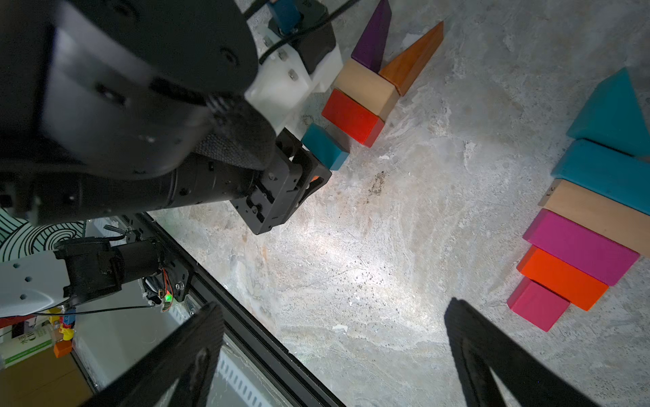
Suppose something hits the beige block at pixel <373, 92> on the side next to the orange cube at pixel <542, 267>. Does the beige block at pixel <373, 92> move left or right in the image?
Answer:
left
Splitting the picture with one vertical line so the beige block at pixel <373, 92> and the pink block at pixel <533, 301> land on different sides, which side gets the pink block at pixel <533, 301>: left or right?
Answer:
right
